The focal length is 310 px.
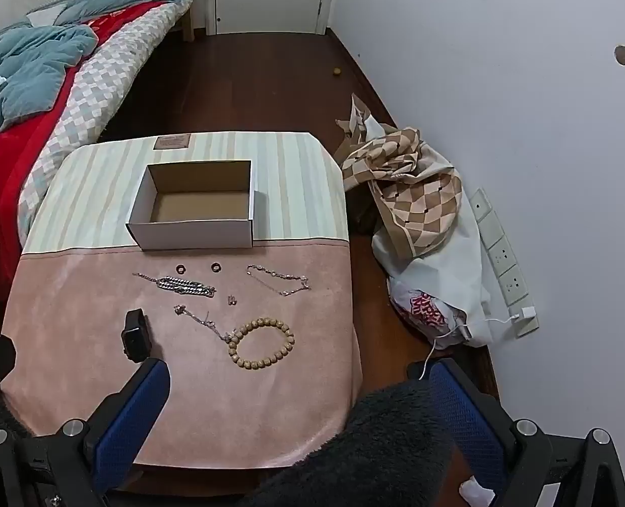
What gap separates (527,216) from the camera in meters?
0.661

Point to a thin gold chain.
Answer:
[279, 279]

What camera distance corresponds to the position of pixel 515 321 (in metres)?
0.654

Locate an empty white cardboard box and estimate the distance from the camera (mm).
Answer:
(191, 235), 418 mm

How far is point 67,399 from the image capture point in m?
0.297

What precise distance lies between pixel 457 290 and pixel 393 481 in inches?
23.56

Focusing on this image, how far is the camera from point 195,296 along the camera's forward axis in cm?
41.2

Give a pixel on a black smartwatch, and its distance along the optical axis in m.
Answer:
(136, 336), 0.325 m

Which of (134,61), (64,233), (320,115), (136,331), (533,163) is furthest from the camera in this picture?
(320,115)

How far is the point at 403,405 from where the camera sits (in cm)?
31.4

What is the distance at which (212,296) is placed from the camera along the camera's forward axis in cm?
41.5

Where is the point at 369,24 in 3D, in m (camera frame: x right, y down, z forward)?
(0.333, -1.301, 1.391)

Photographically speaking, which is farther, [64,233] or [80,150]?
[80,150]

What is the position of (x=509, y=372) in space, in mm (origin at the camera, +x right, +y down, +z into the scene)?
(575, 332, 717)

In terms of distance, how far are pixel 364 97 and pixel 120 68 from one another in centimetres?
125.6

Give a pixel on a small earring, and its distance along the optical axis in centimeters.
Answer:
[232, 300], 41.3 centimeters

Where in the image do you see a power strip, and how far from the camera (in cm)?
(503, 263), 76.0 cm

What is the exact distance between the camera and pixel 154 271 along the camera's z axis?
0.421m

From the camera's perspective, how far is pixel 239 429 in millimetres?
331

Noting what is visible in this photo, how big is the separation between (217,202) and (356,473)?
44.3cm

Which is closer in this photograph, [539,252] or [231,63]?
[539,252]

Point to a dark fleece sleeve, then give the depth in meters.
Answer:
(342, 484), 0.260 meters

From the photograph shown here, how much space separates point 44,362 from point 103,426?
0.440m
